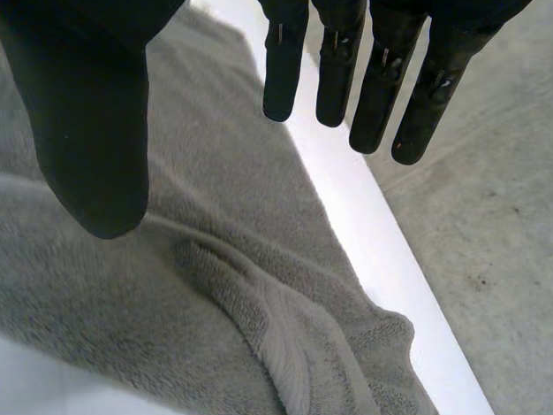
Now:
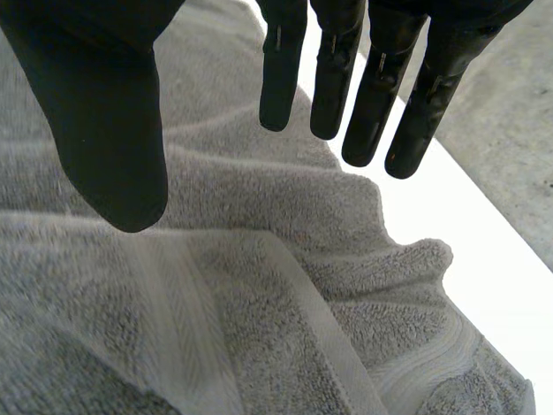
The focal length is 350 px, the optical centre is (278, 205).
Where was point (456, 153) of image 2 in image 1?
[406, 229]
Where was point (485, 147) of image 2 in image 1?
[433, 230]
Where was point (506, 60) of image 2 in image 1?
[466, 156]
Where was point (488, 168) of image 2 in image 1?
[431, 251]
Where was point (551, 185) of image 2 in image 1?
[483, 281]
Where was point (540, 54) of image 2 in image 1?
[494, 160]
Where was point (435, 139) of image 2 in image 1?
[390, 211]
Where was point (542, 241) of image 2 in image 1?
[466, 332]
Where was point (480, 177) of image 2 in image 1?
[423, 257]
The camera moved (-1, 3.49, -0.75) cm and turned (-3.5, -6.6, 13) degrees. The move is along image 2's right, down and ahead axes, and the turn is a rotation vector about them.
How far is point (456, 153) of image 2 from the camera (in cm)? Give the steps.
Match in image 1: (406, 229)
Lens distortion: small
With the camera's turn undone = (406, 229) rotated by (3.5, 6.6, -13) degrees = (453, 173)
Parallax in y = 173 - 153 = 20 px
Pixels from centre = 173 - 205 = -32 px
Depth = (focal length * move down - pixels from centre * move ahead) / parallax = (350 * 3.49 - (-32) * (-0.75)) / 20 = (1221.5 - 24) / 20 = 1197.5 / 20 = 59.9 cm
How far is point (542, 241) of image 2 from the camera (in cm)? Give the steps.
Match in image 1: (466, 332)
Lens distortion: small
With the camera's turn undone = (466, 332) rotated by (3.5, 6.6, -13) degrees = (541, 265)
Parallax in y = 265 - 241 = 24 px
Pixels from centre = 265 - 205 = 60 px
Depth = (focal length * move down - pixels from centre * move ahead) / parallax = (350 * 3.49 - 60 * (-0.75)) / 24 = (1221.5 - (-45)) / 24 = 1266.5 / 24 = 52.8 cm
